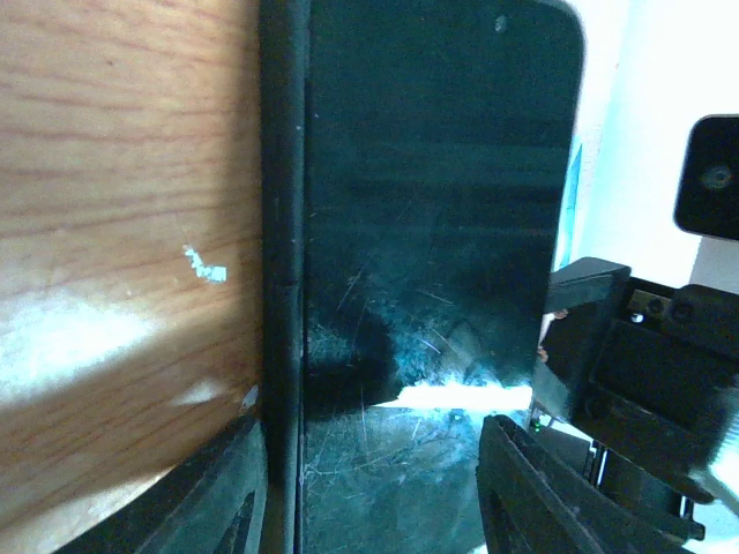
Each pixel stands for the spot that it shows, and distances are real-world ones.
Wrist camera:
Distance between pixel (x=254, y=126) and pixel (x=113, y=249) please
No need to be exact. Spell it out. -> three centimetres
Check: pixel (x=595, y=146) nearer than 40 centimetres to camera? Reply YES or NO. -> NO
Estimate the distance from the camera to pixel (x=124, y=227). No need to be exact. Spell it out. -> six centimetres
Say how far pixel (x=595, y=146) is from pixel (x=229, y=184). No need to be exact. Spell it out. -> fifty-nine centimetres
